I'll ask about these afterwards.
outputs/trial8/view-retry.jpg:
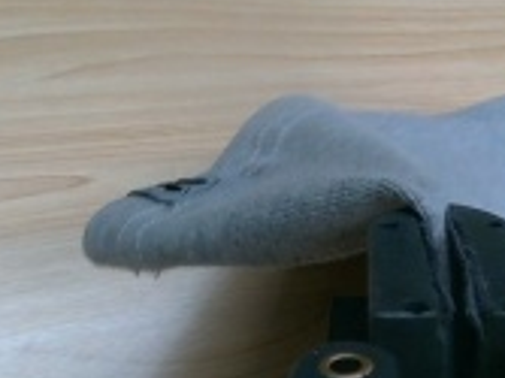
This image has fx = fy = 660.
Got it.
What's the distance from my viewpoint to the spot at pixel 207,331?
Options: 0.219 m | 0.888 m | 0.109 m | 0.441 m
0.219 m
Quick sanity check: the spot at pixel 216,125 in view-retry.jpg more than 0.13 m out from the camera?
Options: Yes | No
Yes
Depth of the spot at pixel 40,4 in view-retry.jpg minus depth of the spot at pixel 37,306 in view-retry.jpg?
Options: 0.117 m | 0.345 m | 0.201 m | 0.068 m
0.068 m
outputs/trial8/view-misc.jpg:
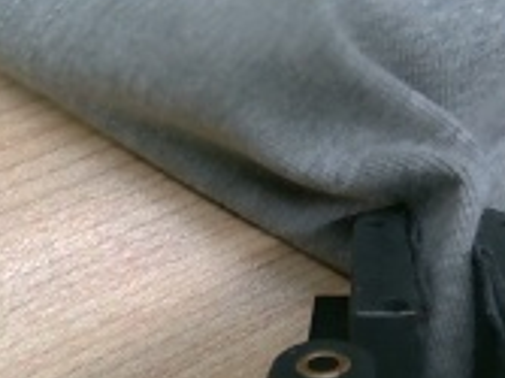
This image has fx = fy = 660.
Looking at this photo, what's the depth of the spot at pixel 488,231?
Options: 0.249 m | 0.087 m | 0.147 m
0.087 m
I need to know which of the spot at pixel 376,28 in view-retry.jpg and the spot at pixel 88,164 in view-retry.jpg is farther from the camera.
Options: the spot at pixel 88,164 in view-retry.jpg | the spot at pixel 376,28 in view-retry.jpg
the spot at pixel 376,28 in view-retry.jpg
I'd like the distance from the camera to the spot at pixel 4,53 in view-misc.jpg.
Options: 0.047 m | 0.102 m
0.102 m
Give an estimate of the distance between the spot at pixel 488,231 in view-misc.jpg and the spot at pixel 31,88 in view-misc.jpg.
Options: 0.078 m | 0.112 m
0.078 m
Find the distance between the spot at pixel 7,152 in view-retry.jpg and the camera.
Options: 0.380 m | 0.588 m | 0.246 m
0.246 m
